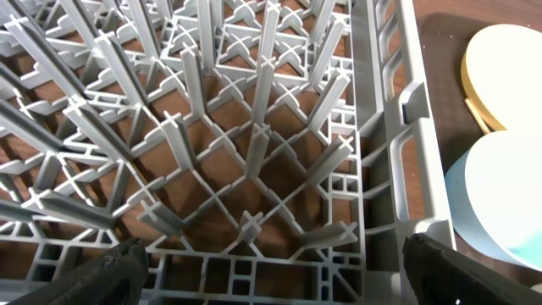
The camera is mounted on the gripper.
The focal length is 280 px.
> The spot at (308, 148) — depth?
26.9 centimeters.
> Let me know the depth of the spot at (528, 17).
40.5 centimeters.
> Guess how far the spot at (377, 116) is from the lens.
24.1 centimeters.
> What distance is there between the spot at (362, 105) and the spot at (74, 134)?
26.4 centimeters.
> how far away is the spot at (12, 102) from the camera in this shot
24.3 centimeters.
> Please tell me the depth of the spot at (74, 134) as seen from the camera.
23.7 centimeters.
